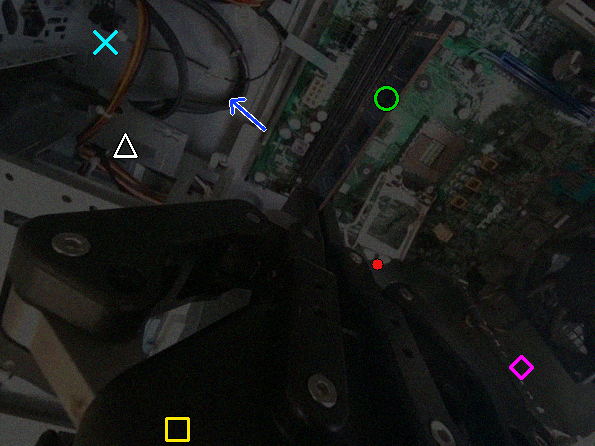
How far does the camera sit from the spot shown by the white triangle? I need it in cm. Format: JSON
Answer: {"answer_cm": 23.3}
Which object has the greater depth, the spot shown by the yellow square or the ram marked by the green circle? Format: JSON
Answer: {"answer": "ram marked by the green circle"}
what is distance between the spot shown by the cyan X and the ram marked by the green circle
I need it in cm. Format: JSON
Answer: {"answer_cm": 21.4}
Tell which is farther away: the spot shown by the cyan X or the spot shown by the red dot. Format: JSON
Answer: {"answer": "spot shown by the red dot"}
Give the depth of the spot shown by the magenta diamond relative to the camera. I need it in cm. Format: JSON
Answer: {"answer_cm": 27.3}
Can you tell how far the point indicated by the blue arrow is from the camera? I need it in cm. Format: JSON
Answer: {"answer_cm": 27.0}
